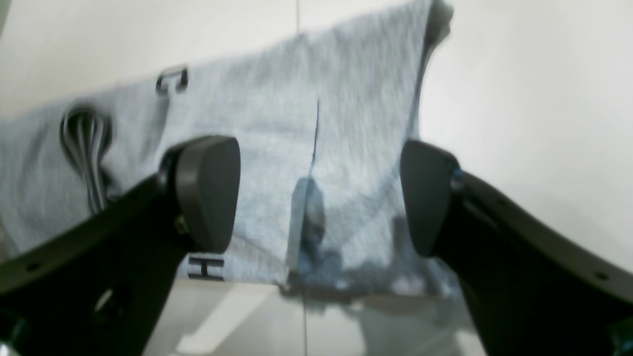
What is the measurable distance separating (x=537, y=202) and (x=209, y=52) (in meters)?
0.283

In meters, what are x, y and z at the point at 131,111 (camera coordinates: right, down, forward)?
(-0.180, -0.066, 0.262)

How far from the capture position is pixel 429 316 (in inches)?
7.61

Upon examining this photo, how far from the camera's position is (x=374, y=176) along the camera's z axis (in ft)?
0.649

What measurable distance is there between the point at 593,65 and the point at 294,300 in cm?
26.4

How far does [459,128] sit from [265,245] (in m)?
0.169

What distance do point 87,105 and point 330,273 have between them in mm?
294

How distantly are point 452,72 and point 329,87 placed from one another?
8.9cm

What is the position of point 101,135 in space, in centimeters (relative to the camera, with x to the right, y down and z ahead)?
(-21.4, -4.3, 26.7)

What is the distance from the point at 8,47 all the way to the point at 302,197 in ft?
1.397

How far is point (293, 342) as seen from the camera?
221 mm

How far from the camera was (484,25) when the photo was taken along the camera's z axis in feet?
0.609

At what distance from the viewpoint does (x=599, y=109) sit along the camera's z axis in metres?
0.166

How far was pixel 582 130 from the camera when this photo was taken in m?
0.169

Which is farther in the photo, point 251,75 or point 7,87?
point 7,87

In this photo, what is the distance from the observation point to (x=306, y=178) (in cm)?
21.6

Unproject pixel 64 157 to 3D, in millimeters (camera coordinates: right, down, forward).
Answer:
(-261, -22, 277)

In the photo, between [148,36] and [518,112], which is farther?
[148,36]

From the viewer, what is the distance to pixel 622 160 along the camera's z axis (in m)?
0.162

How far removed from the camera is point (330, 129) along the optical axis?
8.44 inches

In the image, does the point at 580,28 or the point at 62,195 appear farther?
the point at 62,195
